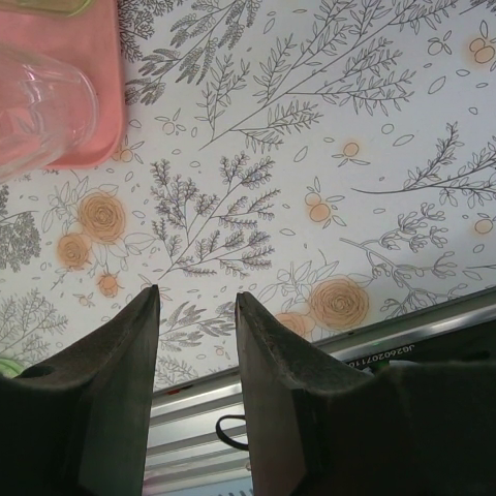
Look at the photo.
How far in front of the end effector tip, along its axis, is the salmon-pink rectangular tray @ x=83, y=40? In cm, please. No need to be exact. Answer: about 19 cm
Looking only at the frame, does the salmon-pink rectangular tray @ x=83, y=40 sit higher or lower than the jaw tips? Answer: higher
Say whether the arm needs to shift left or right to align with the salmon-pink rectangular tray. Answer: left
